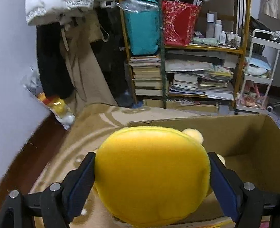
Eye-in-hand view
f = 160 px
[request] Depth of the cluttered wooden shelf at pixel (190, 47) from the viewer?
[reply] Roughly 778 mm from the viewpoint.
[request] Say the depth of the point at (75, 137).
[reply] 405 mm or so.
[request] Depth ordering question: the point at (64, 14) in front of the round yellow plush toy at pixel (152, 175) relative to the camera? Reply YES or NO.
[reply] NO
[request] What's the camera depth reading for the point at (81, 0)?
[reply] It's 476 mm away.
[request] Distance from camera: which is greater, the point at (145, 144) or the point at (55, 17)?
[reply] It's the point at (55, 17).
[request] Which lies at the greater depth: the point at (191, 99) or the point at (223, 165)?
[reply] Probably the point at (191, 99).
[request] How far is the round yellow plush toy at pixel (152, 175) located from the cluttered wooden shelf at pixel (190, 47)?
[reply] 835 mm
